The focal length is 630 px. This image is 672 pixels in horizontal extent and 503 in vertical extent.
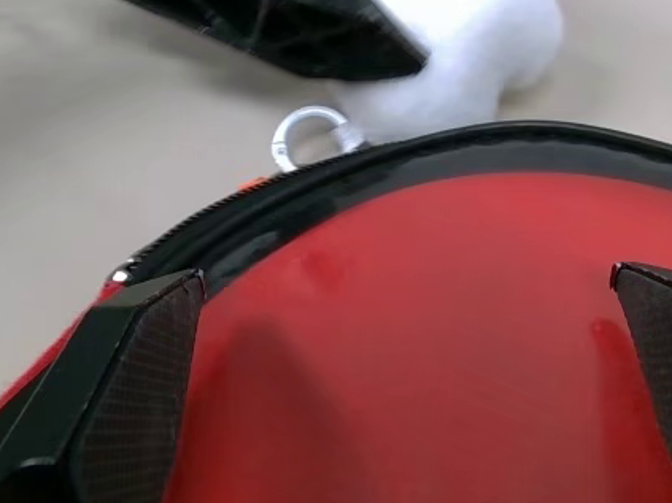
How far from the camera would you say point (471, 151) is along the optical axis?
0.134 metres

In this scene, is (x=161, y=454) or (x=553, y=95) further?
(x=553, y=95)

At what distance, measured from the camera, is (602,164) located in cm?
14.2

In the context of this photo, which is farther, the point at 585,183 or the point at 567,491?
the point at 585,183

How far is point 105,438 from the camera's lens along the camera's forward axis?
2.59 inches

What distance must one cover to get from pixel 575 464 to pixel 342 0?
0.359 ft

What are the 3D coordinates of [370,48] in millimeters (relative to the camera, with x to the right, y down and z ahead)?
(9, -50, 153)

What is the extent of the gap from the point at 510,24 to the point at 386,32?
0.040 meters

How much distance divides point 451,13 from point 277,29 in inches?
1.76

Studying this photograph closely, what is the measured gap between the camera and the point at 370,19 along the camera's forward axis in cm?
14.5

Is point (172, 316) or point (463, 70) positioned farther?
point (463, 70)

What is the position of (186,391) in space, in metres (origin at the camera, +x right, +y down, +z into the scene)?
(-0.024, 0.022, 0.101)

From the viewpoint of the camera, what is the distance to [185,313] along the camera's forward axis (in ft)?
0.313

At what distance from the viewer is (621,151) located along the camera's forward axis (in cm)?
14.0

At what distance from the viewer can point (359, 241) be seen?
0.121m

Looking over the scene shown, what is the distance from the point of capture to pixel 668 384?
0.085 m

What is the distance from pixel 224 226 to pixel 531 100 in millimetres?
111
